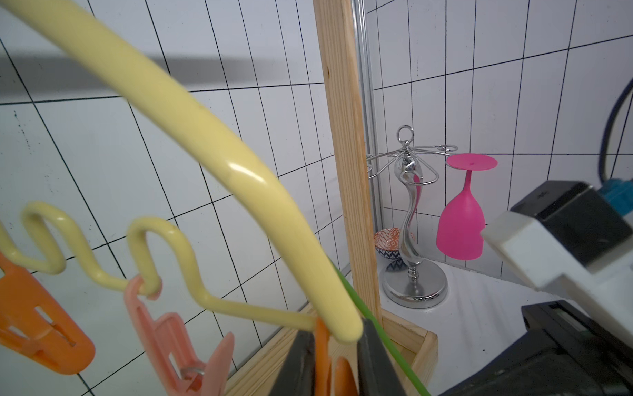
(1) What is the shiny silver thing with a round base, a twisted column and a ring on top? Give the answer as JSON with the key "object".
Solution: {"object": "a metal stand for hanging stemmed glasses"}
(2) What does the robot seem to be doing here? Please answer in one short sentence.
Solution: It seems to be handling a pale yellow hanger with clips on it.
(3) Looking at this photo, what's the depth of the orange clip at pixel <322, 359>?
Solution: Maybe 72 millimetres.
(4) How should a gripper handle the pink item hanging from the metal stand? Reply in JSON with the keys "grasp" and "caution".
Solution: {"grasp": "hold it gently by the stem and slide it off the arm of the stand", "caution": "avoid tipping the stand or squeezing the bowl hard"}
